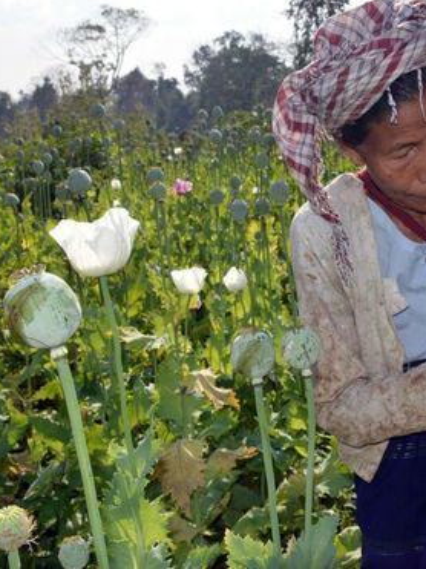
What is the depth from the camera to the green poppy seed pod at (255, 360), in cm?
114.7
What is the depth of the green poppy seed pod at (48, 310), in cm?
82.5
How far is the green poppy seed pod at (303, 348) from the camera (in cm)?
118.2
